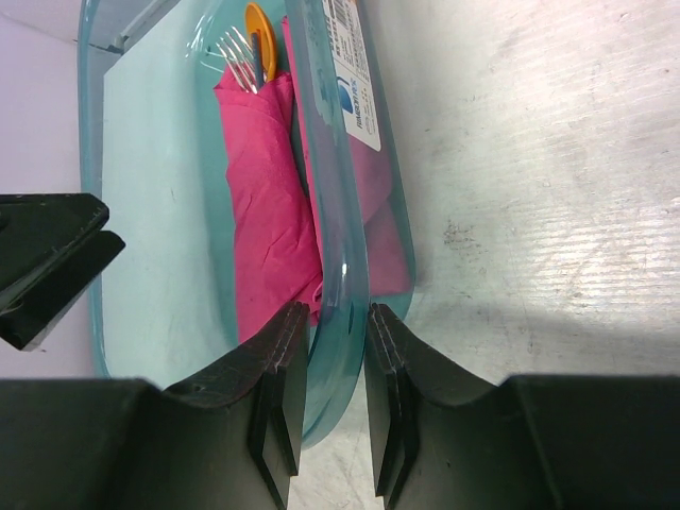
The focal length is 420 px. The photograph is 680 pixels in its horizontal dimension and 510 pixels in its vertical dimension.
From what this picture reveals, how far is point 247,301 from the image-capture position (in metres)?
0.241

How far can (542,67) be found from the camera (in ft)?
0.573

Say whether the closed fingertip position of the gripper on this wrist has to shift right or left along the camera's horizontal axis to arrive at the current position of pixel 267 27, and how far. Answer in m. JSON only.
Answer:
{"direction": "left", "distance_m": 0.044}

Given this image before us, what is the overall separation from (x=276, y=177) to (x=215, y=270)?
13.0 cm

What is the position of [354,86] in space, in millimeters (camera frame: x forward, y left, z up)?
(176, -7, 71)

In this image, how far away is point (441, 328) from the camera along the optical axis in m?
0.201

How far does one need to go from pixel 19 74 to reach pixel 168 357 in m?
0.399

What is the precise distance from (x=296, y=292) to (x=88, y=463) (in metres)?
0.199

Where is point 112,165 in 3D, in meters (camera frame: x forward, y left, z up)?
(0.515, 0.280, 0.110)

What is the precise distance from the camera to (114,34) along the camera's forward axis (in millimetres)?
526

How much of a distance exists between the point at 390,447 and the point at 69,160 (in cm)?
59.7

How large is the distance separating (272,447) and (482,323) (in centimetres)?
13.7

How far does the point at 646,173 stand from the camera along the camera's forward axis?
0.488 ft

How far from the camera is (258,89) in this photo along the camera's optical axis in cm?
28.1

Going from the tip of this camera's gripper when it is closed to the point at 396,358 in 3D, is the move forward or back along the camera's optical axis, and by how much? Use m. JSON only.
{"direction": "back", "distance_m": 0.059}

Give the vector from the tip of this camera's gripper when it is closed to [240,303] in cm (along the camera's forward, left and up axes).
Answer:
(9.5, 5.4, -1.0)

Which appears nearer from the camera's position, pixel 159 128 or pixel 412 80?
pixel 412 80

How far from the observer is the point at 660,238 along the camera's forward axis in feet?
0.476

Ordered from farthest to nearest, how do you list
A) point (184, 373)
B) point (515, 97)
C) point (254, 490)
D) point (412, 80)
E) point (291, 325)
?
point (184, 373) > point (412, 80) > point (515, 97) > point (291, 325) > point (254, 490)

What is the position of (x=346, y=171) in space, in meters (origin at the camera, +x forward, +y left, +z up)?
(0.146, -0.003, 0.028)

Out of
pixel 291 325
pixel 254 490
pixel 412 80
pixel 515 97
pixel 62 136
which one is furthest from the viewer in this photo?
pixel 62 136

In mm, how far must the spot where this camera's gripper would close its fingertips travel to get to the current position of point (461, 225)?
83

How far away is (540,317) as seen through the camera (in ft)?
0.561

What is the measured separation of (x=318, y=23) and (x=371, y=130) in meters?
0.050

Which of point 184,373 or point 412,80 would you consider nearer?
point 412,80

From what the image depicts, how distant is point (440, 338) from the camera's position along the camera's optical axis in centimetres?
20.1
